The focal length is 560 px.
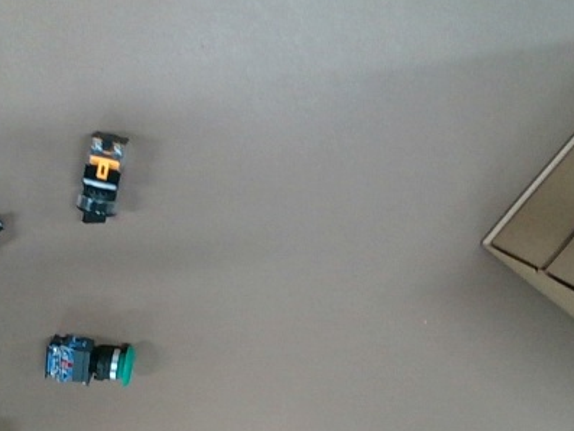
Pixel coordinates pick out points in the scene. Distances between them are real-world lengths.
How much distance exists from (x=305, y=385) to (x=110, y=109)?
32.7 centimetres

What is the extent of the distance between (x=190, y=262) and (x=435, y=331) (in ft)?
0.84

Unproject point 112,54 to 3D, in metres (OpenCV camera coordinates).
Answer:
(-0.145, -0.134, 0.459)

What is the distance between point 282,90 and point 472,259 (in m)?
0.25

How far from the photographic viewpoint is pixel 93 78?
0.46 meters

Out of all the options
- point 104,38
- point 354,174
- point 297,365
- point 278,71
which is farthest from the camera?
point 297,365

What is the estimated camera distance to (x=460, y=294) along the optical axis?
1.866ft

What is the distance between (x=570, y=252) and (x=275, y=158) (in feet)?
0.81

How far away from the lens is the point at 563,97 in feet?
1.77

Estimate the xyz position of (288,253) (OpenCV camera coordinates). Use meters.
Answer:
(0.000, 0.036, 0.527)

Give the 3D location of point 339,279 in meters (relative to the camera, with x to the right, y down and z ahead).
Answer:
(0.049, 0.062, 0.543)

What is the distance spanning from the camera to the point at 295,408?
1.864 feet

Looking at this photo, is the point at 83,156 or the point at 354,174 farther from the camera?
the point at 354,174

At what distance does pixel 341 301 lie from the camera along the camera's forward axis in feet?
1.80

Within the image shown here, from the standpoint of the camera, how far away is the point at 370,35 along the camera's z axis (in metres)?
0.49

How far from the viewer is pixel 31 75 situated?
45.0 centimetres

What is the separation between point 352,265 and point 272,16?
0.768ft

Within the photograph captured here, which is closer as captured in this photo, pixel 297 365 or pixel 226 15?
pixel 226 15

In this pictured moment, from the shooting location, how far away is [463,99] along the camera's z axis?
522 mm

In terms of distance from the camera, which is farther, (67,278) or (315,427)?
(315,427)

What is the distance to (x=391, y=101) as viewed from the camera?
0.51 meters

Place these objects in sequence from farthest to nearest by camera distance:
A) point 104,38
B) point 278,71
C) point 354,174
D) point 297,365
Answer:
1. point 297,365
2. point 354,174
3. point 278,71
4. point 104,38

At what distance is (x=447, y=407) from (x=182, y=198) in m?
0.36
